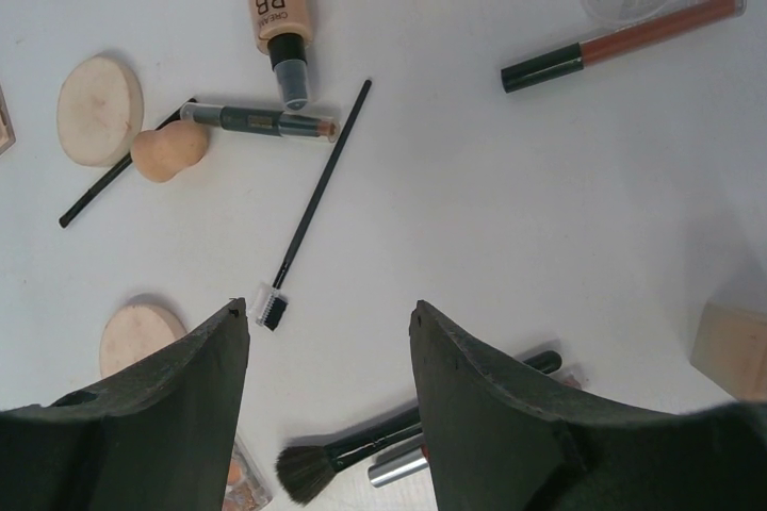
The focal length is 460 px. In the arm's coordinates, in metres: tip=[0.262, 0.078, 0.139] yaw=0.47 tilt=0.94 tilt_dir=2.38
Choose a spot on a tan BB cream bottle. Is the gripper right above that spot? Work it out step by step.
Tan BB cream bottle: pixel (281, 20)
Where the gripper would land: (425, 278)
Error right in the image ~ -0.081 m
Error up in the image ~ 0.154 m
Image right, in the arm's axes = (cos(yaw), sin(yaw)) = (cos(0.47), sin(0.47)) = (0.892, 0.453)
Image up, in the arm's axes = (-sin(yaw), cos(yaw)) = (-0.453, 0.892)
Move = error right * image right + error up * image up = -0.081 * (0.892, 0.453) + 0.154 * (-0.453, 0.892) = (-0.142, 0.101) m
Goal = tip + move = (0.262, 0.078) + (-0.142, 0.101) = (0.120, 0.179) m
Length of the move = sqrt((-0.142)**2 + 0.101**2) = 0.174 m
Lined up (within 0.02 m)? 0.174 >= 0.02, so no
